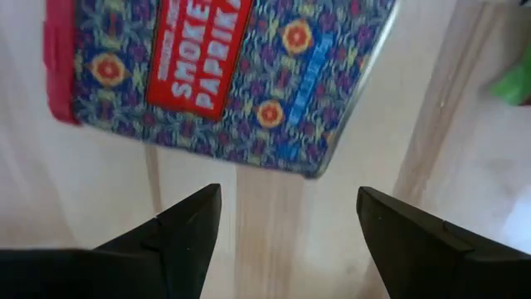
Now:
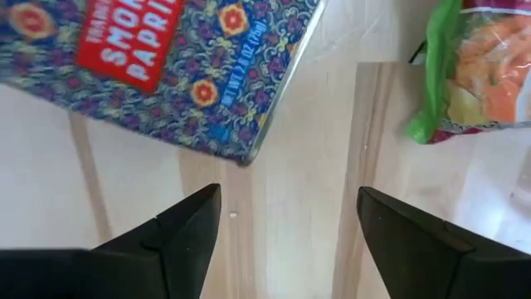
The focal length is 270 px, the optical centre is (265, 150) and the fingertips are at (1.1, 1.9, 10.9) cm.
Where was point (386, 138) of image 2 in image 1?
[467, 96]
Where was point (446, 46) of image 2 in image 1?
out of view
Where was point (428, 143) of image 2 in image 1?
[522, 104]
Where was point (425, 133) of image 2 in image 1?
[520, 93]
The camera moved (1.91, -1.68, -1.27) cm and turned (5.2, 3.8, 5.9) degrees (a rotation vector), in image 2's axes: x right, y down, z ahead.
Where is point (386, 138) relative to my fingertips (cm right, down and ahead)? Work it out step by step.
Match in image 1: (467, 96)
Lens distortion: small
Without the rotation = (467, 96) rotated by (-5.2, -3.8, -5.9) degrees = (432, 105)
Parallax in x = 432 - 386 = 46 px
Pixels from centre = 432 - 265 = 167 px
Depth = (focal length · move right - pixels from centre · move ahead) / parallax = (270 · 1.91 - 167 · (-1.27)) / 46 = (515.7 - (-212.09)) / 46 = 727.79 / 46 = 15.8 cm
Right of the camera = (x - centre x) · depth / focal length = (386 - 265) · 15.8 / 270 = 7.1 cm
Down from the camera = (y - centre y) · depth / focal length = (138 - 150) · 15.8 / 270 = -0.7 cm
Offset = (right, down, depth) - fingertips = (7.1, -0.7, 15.8) - (1.1, 1.9, 10.9) = (6.0, -2.6, 4.9) cm
Between the fingers? no
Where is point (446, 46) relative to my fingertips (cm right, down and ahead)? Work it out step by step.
Match in image 1: out of view, so can't triangulate
Depth by eye ≈ 11.7 cm
Right of the camera = (x - centre x) · depth / focal length = (446 - 265) · 11.7 / 270 = 7.8 cm
Down from the camera = (y - centre y) · depth / focal length = (46 - 150) · 11.7 / 270 = -4.5 cm
Offset = (right, down, depth) - fingertips = (7.8, -4.5, 11.7) - (1.1, 1.9, 10.9) = (6.7, -6.4, 0.8) cm
Between the fingers? no
